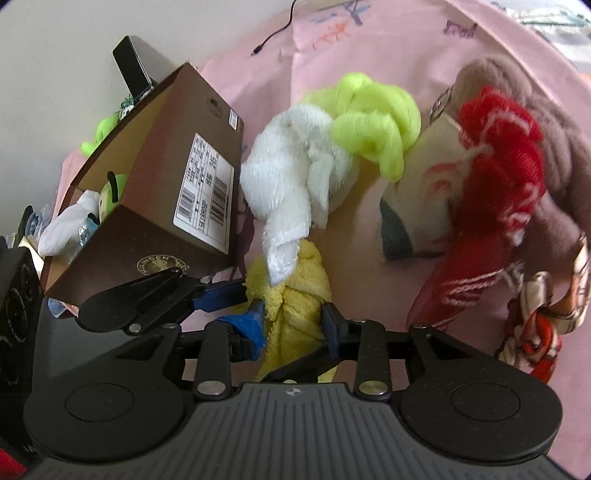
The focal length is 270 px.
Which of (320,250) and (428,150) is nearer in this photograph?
(428,150)

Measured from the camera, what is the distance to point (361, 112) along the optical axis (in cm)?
13.9

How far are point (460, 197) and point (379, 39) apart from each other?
27.2 centimetres

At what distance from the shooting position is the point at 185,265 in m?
0.210

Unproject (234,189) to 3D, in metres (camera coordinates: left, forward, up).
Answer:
(0.058, 0.259, 0.049)

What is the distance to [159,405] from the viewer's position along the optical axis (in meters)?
0.046

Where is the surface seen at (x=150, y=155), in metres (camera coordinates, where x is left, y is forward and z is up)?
(0.102, 0.169, 0.060)

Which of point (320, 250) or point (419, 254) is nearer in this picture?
point (419, 254)

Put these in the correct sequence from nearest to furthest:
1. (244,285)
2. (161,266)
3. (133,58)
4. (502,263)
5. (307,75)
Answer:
1. (502,263)
2. (244,285)
3. (161,266)
4. (307,75)
5. (133,58)

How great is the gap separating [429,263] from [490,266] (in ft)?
0.175

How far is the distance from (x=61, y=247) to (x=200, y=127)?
0.823 feet

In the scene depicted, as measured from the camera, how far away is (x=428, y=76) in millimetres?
197

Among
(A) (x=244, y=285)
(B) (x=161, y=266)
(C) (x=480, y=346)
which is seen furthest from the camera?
(B) (x=161, y=266)

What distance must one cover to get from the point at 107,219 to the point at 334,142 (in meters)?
0.149

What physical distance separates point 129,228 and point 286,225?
0.105 m

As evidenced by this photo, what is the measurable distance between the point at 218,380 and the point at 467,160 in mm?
130

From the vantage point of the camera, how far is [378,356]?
69 millimetres

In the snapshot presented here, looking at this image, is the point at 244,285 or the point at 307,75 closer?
the point at 244,285

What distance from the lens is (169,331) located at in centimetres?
8.3

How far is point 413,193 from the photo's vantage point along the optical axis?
0.410ft

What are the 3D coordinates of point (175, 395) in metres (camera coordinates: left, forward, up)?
(0.026, 0.050, -0.034)

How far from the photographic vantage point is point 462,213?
10.6 centimetres

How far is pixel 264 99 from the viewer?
31.5 centimetres
